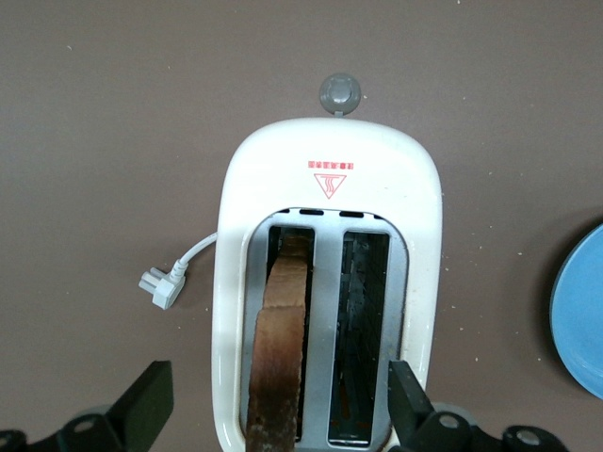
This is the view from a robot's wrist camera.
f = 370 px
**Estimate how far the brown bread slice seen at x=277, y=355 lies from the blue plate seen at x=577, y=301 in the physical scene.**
About 352 mm.

